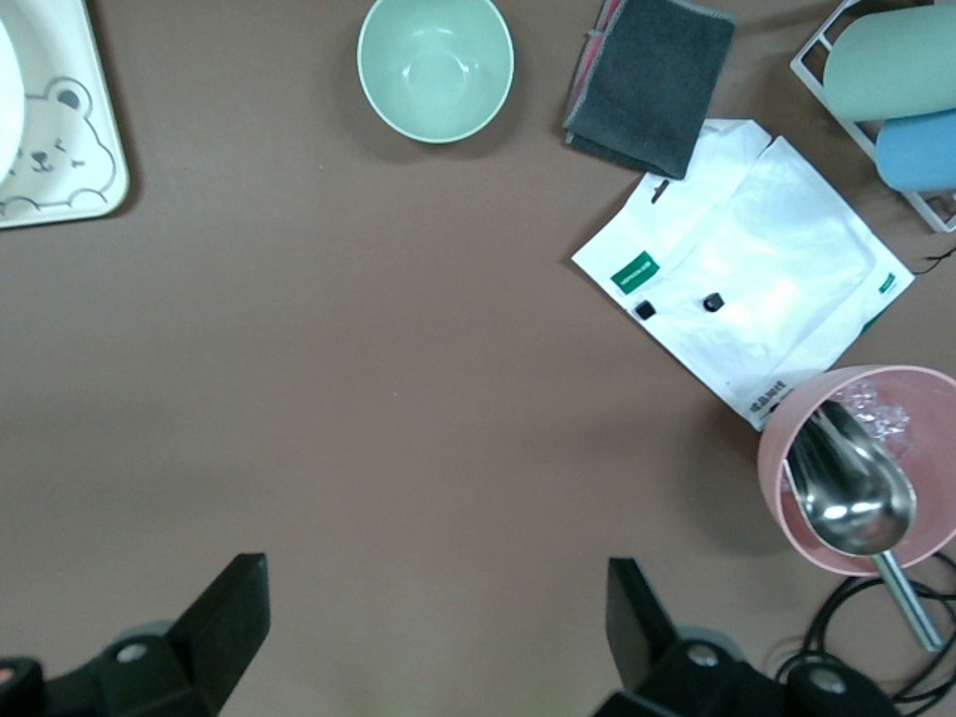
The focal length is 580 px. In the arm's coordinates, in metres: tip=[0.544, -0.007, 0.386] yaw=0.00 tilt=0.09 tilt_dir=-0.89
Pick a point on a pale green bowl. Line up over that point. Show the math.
Pale green bowl: pixel (436, 59)
Going straight down, the gripper lands at: (443, 350)
Offset right in the image ≈ -0.001 m
Offset up in the image ≈ 0.250 m
Image right, in the arm's axes = (cos(yaw), sin(yaw)) = (cos(0.00), sin(0.00)) = (1.000, 0.000)
Image up, in the arm's axes = (-sin(yaw), cos(yaw)) = (0.000, 1.000)
Move = offset right × image right + offset up × image up = -0.001 × (1.000, 0.000) + 0.250 × (0.000, 1.000) = (-0.001, 0.250) m
Target = tip + move = (0.544, -0.007) + (-0.001, 0.250) = (0.543, 0.243) m
Length of the move = √((-0.001)² + 0.250²) = 0.250 m
Lined up already (within 0.02 m)? 0.250 ≥ 0.02, so no
